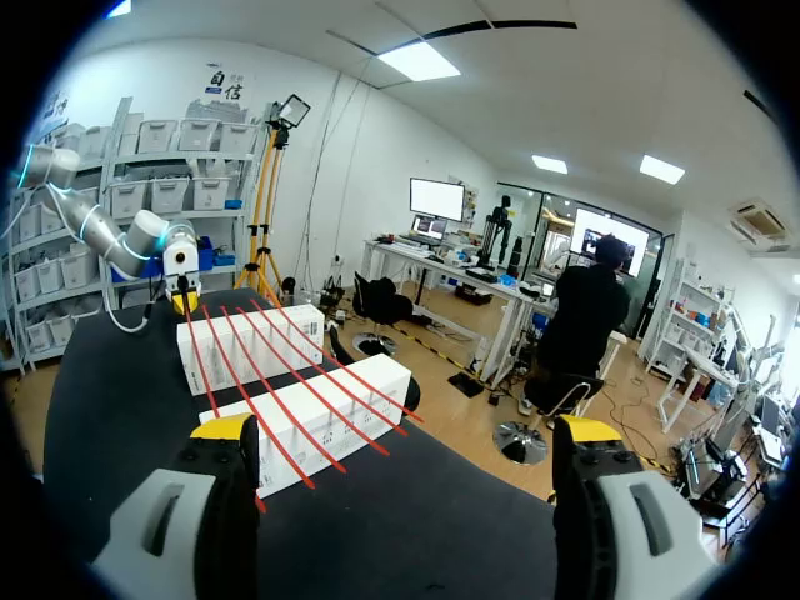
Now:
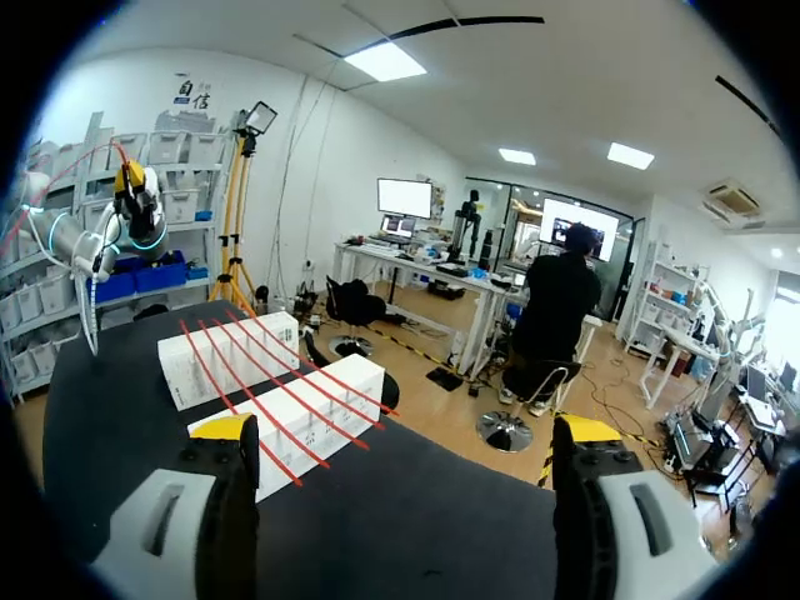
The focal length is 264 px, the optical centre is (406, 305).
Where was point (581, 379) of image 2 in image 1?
[602, 396]
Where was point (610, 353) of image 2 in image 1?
[631, 371]
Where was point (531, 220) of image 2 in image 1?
[561, 230]
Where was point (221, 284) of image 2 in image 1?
[248, 272]
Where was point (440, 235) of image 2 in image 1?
[470, 239]
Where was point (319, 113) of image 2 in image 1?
[352, 109]
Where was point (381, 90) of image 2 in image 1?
[415, 90]
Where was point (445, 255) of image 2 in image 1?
[475, 260]
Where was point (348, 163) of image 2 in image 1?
[381, 161]
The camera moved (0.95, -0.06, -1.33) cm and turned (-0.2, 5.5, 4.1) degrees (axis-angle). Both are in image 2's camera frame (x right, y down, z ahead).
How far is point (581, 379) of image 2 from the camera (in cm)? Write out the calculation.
Match in image 1: (602, 396)
Lens distortion: too large to triangulate
Depth by eye ≈ 210.6 cm
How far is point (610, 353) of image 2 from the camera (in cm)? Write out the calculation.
Match in image 1: (631, 371)
Lens distortion: too large to triangulate
Depth by eye ≈ 283.1 cm
